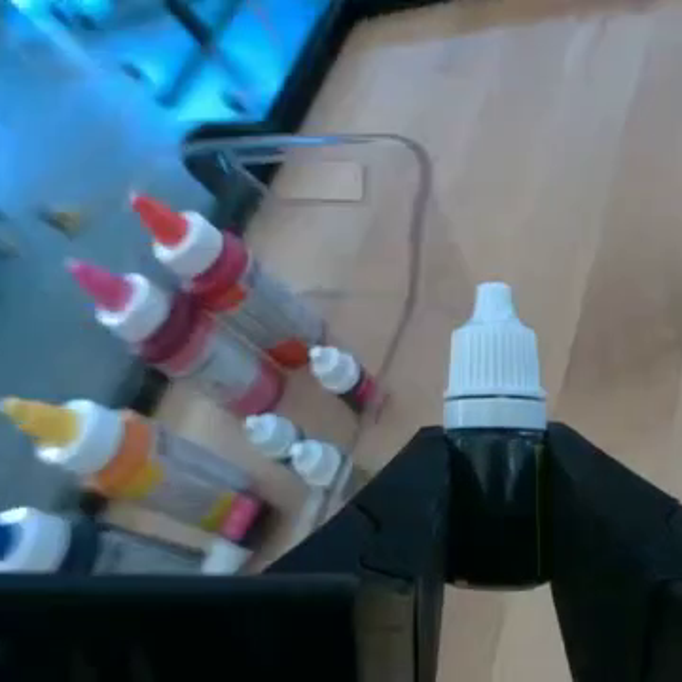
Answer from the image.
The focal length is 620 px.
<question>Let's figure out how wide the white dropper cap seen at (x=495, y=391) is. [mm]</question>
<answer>14</answer>
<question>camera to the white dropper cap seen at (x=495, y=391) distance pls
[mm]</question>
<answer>98</answer>
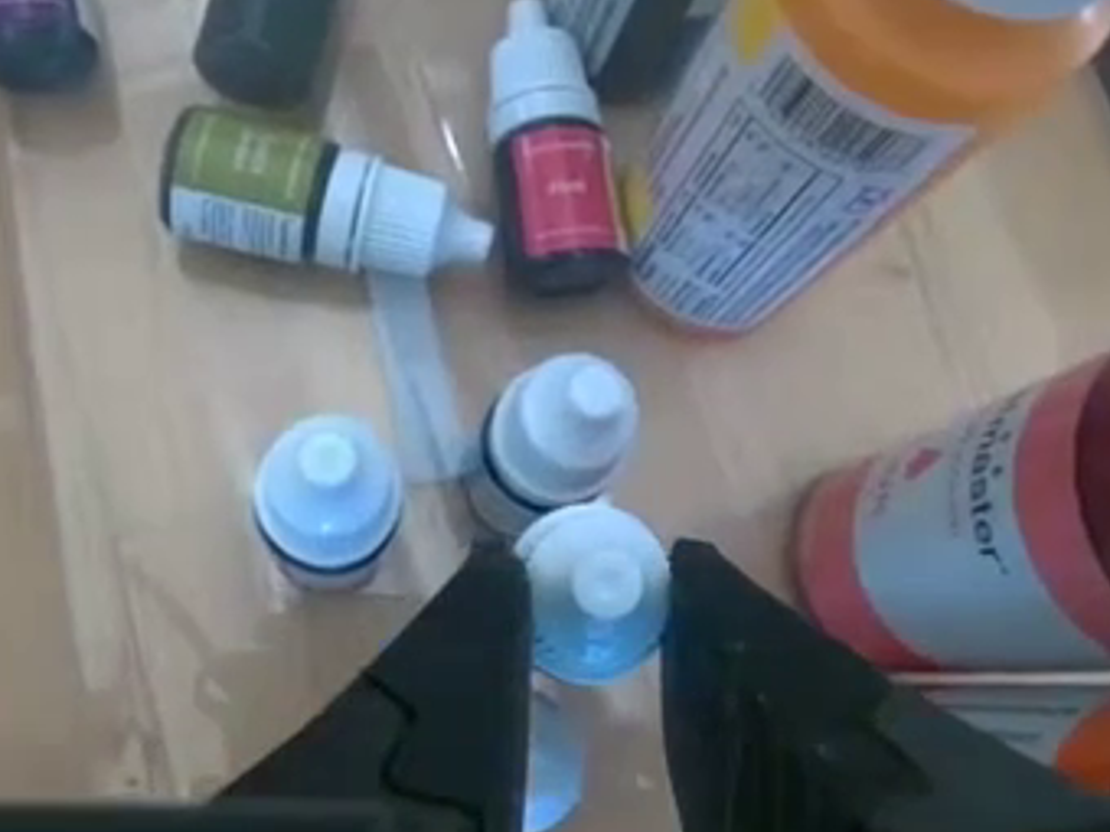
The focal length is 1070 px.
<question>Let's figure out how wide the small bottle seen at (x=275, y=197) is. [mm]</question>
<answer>17</answer>
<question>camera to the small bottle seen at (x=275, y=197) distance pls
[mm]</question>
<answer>156</answer>
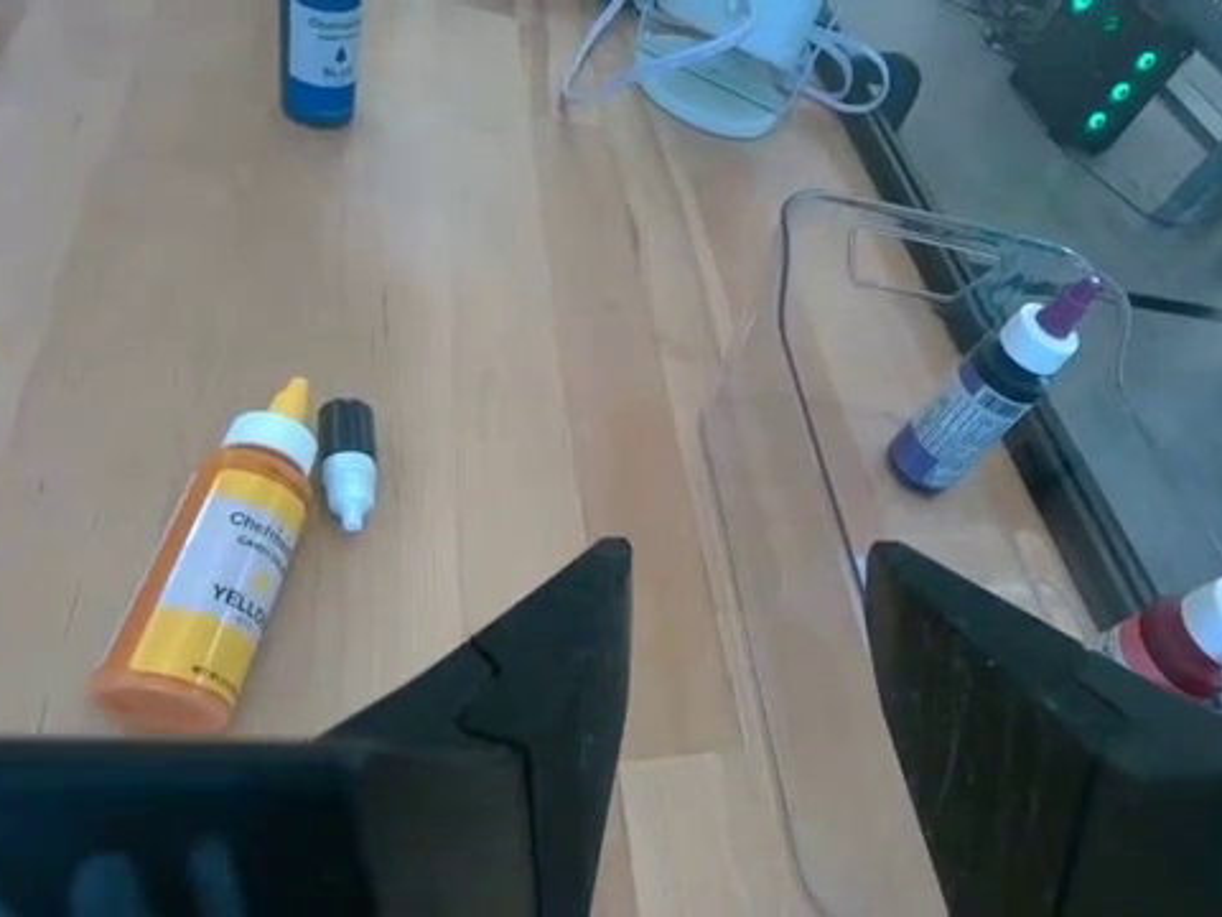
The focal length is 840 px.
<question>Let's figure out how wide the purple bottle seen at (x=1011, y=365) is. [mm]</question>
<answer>33</answer>
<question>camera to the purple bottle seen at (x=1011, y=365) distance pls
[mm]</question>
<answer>340</answer>
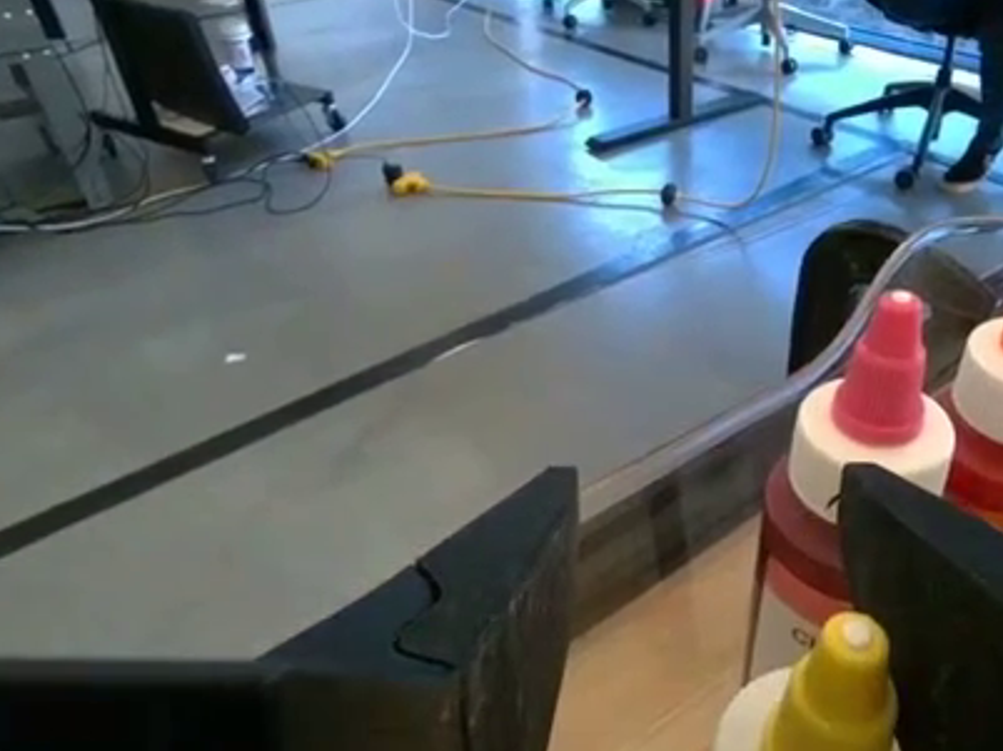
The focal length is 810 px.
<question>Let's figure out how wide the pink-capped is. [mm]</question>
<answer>12</answer>
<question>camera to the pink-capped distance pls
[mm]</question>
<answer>137</answer>
